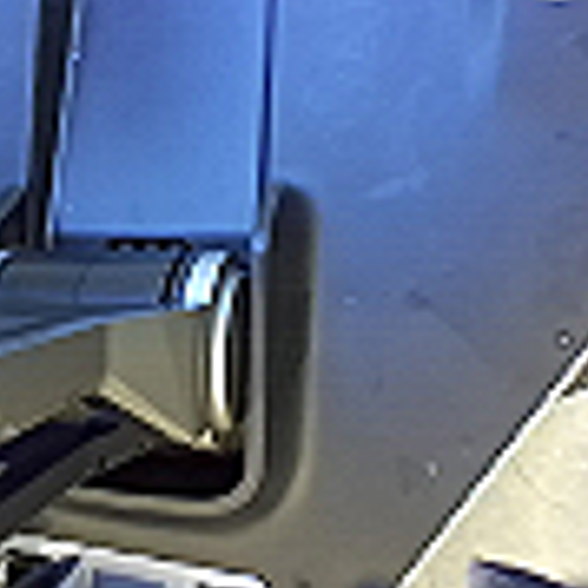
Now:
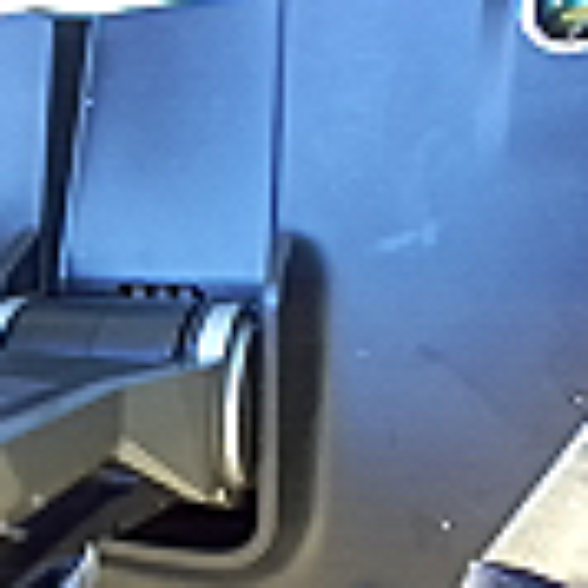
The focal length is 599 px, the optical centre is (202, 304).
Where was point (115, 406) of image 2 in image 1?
[99, 339]
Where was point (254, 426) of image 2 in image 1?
[241, 372]
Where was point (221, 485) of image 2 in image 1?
[207, 427]
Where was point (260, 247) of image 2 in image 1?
[248, 198]
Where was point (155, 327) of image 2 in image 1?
[141, 274]
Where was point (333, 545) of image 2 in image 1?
[321, 491]
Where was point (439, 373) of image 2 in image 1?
[425, 320]
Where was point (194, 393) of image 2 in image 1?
[180, 333]
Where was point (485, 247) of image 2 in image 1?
[472, 194]
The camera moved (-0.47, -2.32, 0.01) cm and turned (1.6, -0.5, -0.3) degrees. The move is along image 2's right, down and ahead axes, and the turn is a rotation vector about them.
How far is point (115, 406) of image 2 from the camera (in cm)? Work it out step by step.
In image 1: (99, 339)
Lens distortion: small
Without the rotation = (99, 339) rotated by (-1.6, 0.5, 0.3) degrees = (104, 355)
Shift in y = 355 − 406 = -51 px
Pixels from centre = 355 − 304 = 51 px
Depth = (focal length × move down − pixels from centre × move ahead) / shift = (599 × (-2.32) − 51 × 0.01) / (-51) = (-1389.68 − 0.51) / (-51) = -1390.19 / (-51) = 27.3 cm
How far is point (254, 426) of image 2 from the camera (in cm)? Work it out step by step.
In image 1: (241, 372)
Lens distortion: small
Without the rotation = (241, 372) rotated by (-1.6, 0.5, 0.3) degrees = (246, 389)
Shift in y = 389 − 426 = -37 px
Pixels from centre = 389 − 304 = 85 px
Depth = (focal length × move down − pixels from centre × move ahead) / shift = (599 × (-2.32) − 85 × 0.01) / (-37) = (-1389.68 − 0.85) / (-37) = -1390.53 / (-37) = 37.6 cm
